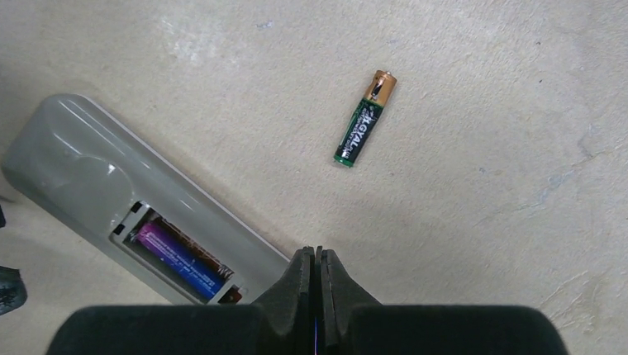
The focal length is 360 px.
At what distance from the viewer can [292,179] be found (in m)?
0.167

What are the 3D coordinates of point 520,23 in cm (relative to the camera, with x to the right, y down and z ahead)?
(8.9, -6.6, 15.4)

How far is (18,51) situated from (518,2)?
21.5 cm

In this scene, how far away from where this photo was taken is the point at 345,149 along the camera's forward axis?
6.12 inches

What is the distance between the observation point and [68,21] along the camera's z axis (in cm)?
15.4

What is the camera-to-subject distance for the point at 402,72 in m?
0.158

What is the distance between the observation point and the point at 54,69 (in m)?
0.158

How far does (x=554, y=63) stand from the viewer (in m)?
0.156

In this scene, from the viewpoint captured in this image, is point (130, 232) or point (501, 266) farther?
point (501, 266)

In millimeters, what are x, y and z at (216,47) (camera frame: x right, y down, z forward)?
(-42, -56, 156)

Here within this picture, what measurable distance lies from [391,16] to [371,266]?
11.4 cm

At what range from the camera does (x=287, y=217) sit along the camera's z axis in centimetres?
17.1

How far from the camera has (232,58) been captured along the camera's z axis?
15.7 centimetres

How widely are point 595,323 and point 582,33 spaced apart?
0.145m

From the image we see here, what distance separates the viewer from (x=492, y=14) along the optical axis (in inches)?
6.02

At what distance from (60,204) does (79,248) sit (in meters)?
0.035

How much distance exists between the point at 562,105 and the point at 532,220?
5.5cm

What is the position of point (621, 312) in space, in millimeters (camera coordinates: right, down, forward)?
(161, 70, 180)

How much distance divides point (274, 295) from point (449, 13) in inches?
5.37
